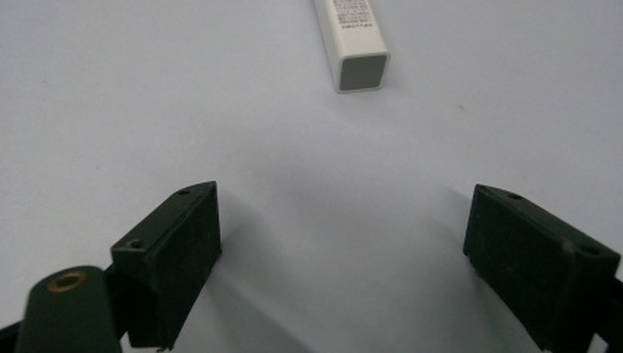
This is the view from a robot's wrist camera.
point 416,252 vs point 96,121, which is further away
point 96,121
How far is point 472,87 from point 484,293 (mm)? Just the number.
84
farther from camera: point 395,36 than point 484,293? Yes or no?
yes
Work out how far point 472,87 is from the camera's viewpoint. [mm] Just the number.
134
How far is point 301,189 away from point 429,225 (mm)? Just the number.
44
Based on this photo, what's the distance between point 416,252 and point 96,121 (mm)? Just the number.
129
